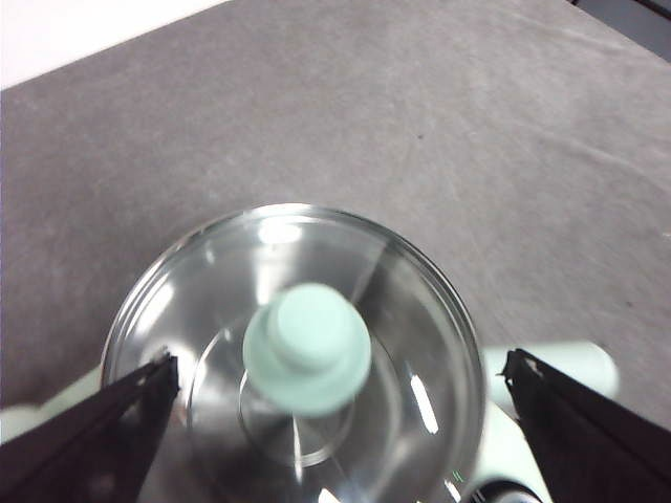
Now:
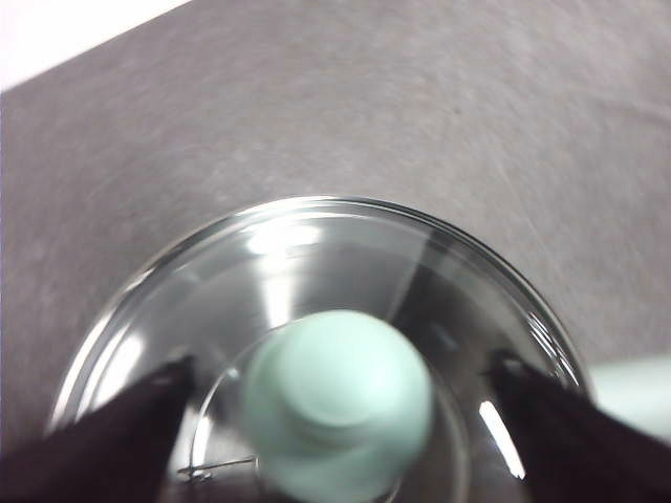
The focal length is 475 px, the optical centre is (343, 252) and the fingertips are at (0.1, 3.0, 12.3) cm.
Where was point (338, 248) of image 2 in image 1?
[314, 246]
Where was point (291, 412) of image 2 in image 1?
[278, 343]
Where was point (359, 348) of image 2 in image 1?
[326, 309]
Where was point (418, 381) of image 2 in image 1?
[364, 338]
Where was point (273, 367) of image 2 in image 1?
[267, 317]
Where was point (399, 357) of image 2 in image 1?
[353, 320]
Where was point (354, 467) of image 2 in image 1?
[318, 387]
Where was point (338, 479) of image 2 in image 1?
[306, 395]
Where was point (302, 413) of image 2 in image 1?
[285, 344]
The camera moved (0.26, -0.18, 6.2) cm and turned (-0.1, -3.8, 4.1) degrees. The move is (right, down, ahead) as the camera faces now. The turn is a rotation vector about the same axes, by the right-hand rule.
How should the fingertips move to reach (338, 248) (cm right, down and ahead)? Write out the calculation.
In image 1: (314, 246)
Lens distortion: small
Corrected for the turn = (314, 246) rotated by (0.1, 3.8, -4.1) degrees = (345, 246)
Parallax in x = 345 − 338 = 7 px, too small to triangulate
Estimated depth ≈ 18.3 cm
Right of the camera = (x − centre x) × depth ÷ focal length = (338 − 343) × 18.3 ÷ 475 = -0.2 cm
Down from the camera = (y − centre y) × depth ÷ focal length = (248 − 252) × 18.3 ÷ 475 = -0.2 cm
From the fingertips = (right, down, depth) − fingertips = (-0.2, -0.2, 18.3) − (0.1, 3.0, 12.3) = (-0.3, -3.2, 6.0) cm
Between the fingers? no
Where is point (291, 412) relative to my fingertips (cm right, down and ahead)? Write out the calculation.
In image 1: (278, 343)
Lens distortion: small
Corrected for the turn = (278, 343) rotated by (0.1, 3.8, -4.1) degrees = (316, 345)
Parallax in y = 345 − 412 = -67 px
Pixels from centre = 345 − 252 = 93 px
Depth = (focal length × move down − pixels from centre × move ahead) ÷ parallax = (475 × (-0.18) − 93 × 6.2) ÷ (-67) = (-85.5 − 576.6) ÷ (-67) = -662.1 ÷ (-67) = 9.9 cm
Right of the camera = (x − centre x) × depth ÷ focal length = (291 − 343) × 9.9 ÷ 475 = -1.1 cm
Down from the camera = (y − centre y) × depth ÷ focal length = (412 − 252) × 9.9 ÷ 475 = 3.3 cm
From the fingertips = (right, down, depth) − fingertips = (-1.1, 3.3, 9.9) − (0.1, 3.0, 12.3) = (-1.2, 0.3, -2.4) cm
Between the fingers? yes
